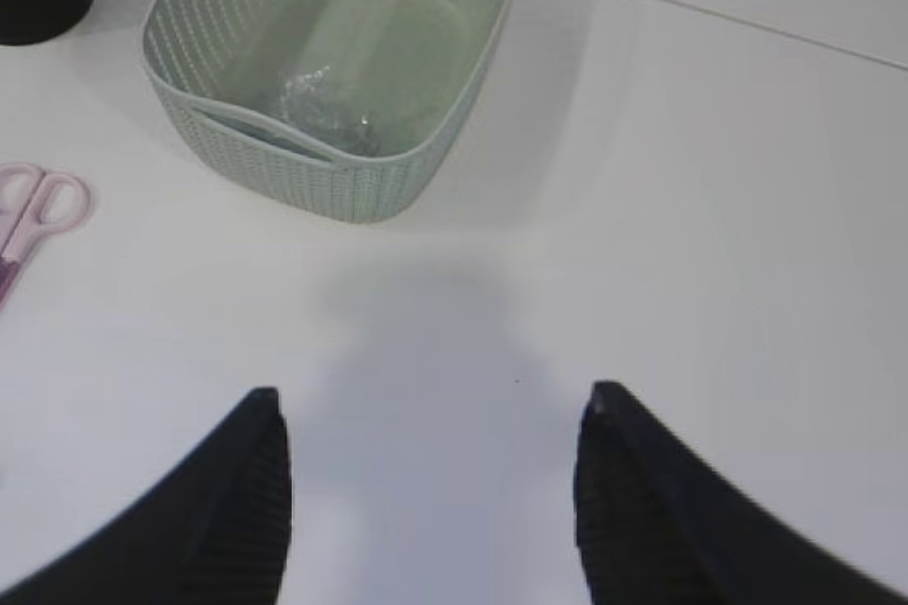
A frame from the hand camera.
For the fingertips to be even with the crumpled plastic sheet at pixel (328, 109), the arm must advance 35.7 centimeters.
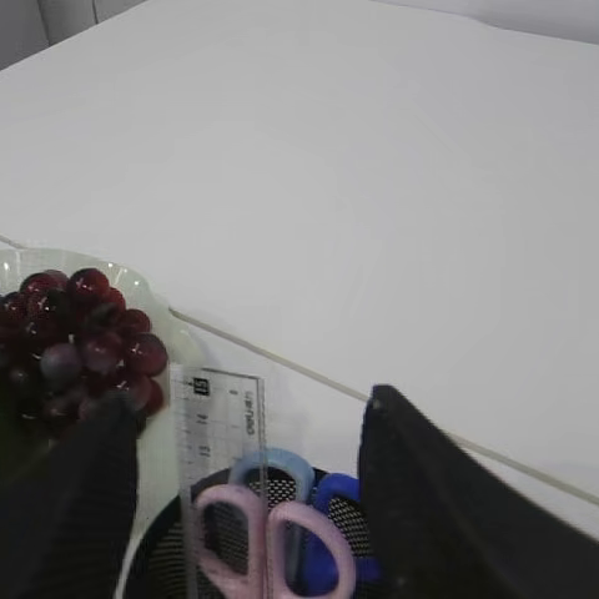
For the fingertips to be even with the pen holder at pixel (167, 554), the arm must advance 3.3 centimeters.
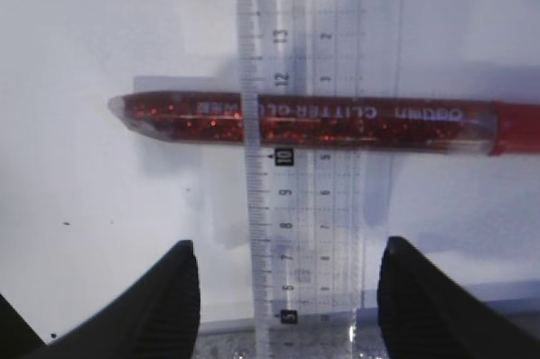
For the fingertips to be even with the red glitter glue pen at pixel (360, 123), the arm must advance 0.9 centimeters.
